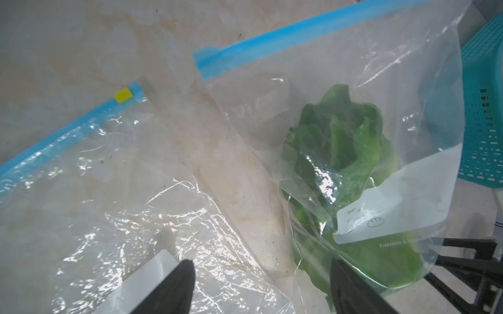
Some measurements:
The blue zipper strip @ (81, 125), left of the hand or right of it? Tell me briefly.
left

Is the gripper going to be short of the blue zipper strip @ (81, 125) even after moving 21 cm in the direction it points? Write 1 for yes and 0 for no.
0

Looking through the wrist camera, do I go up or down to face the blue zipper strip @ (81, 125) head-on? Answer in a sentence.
Shift up, then it points at the blue zipper strip @ (81, 125).

